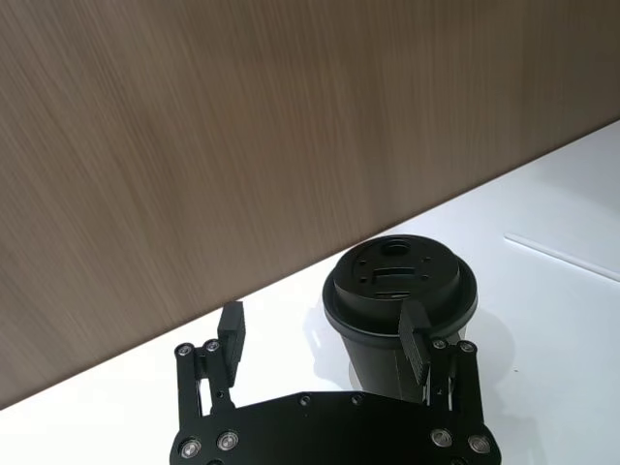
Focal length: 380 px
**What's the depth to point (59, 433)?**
0.286 m

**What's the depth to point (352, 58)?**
0.356 m

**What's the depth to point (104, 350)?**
0.355 m

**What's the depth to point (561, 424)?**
0.233 m

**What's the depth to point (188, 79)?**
0.302 m

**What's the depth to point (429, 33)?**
0.381 m

